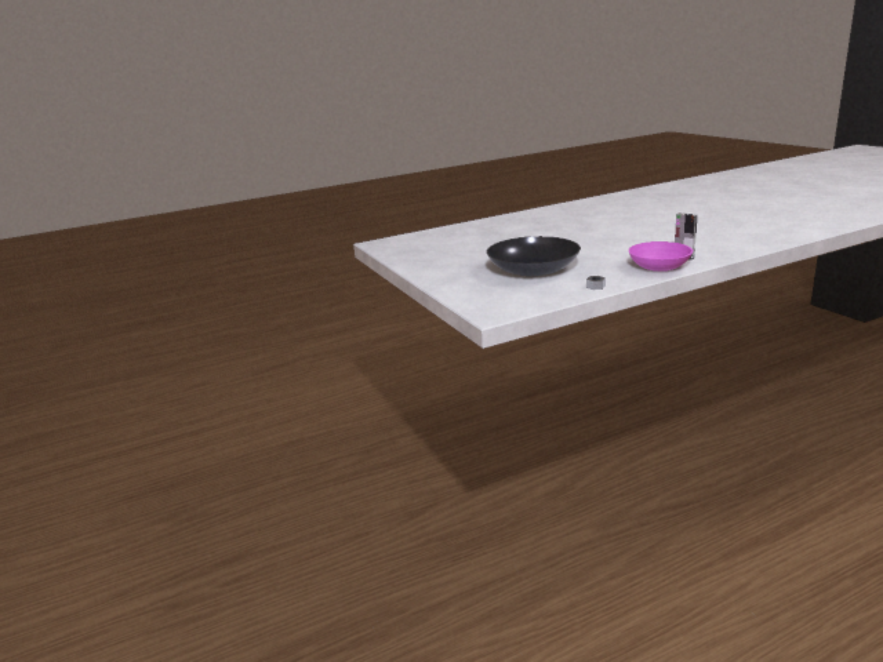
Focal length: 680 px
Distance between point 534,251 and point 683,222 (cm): 24.7
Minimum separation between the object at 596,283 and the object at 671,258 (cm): 7.6
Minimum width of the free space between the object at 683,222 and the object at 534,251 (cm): 15.8
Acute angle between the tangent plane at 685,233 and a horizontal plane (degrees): 90
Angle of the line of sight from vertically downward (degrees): 67
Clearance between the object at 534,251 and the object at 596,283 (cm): 4.6
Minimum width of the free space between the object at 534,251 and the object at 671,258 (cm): 7.5
